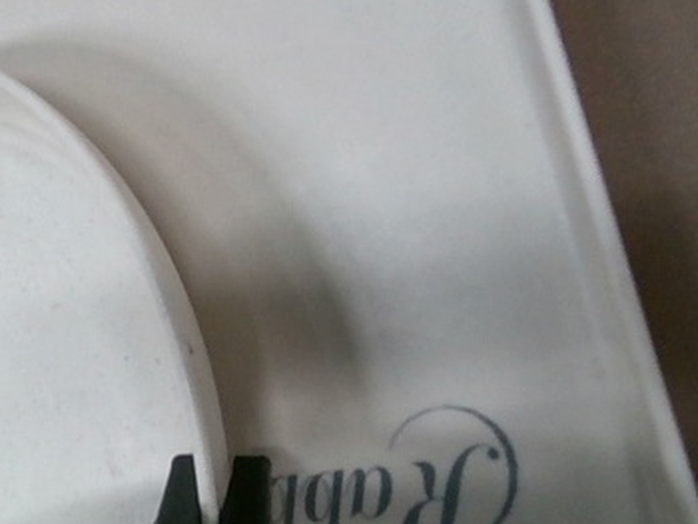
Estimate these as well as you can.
(1) How far apart, point to point, are the point at [42, 335] and the tray at [385, 136]?
Solution: 3.8 inches.
(2) Need the closer of the point at [42, 335] and the point at [449, 331] to the camera.
Solution: The point at [449, 331].
(3) What's the distance from my viewpoint to the point at [637, 38]?
Solution: 5.3 inches.
(4) Is the point at [585, 188] or the point at [84, 395] the nearer one?
Solution: The point at [585, 188].
(5) how far away is the tray at [385, 136] from the camera in this shot
Solution: 6.0 inches.
(6) please estimate depth for the point at [122, 425]
Solution: 6.8 inches.
(7) Would the point at [669, 32] be more than 2 inches from the camera in this shot?
Solution: Yes.
(8) Report the point-to-point distance between the point at [84, 395] and the point at [637, 38].
Solution: 5.4 inches.
